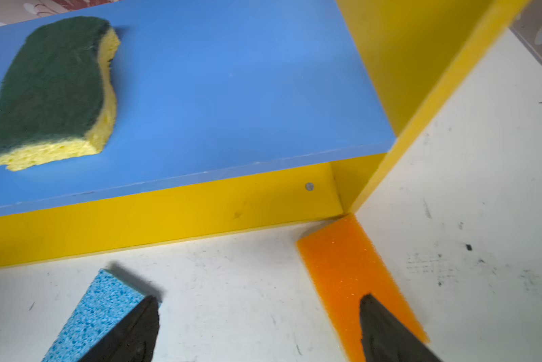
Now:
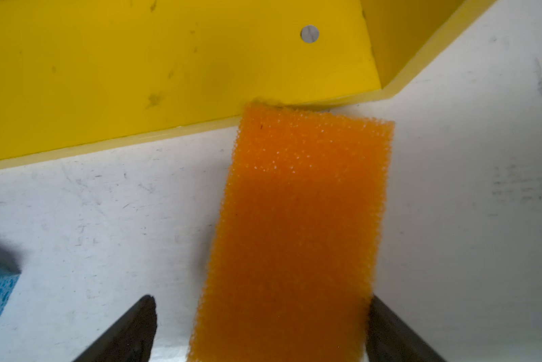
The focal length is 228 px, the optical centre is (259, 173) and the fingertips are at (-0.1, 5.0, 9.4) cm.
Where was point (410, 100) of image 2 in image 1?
[362, 217]
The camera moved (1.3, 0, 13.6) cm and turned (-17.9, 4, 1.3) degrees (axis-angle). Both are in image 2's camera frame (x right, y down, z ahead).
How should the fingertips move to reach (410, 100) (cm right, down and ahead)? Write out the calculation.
Match in image 1: (362, 217)
Lens distortion: small
Corrected for the turn = (362, 217) rotated by (17.9, -4, -1.3) degrees = (343, 143)
Shift in x = 343 - 410 = -67 px
Pixels from centre = 343 - 259 = 84 px
Depth = (focal length * move right - pixels from centre * move ahead) / shift = (228 * 1.3 - 84 * 13.6) / (-67) = (296.4 - 1142.4) / (-67) = -846 / (-67) = 12.6 cm
Right of the camera ≈ 8.4 cm
Down from the camera ≈ -3.8 cm
From the fingertips = (right, down, depth) - fingertips = (8.4, -3.8, 12.6) - (-0.1, 5.0, 9.4) = (8.5, -8.8, 3.2) cm
Between the fingers? no
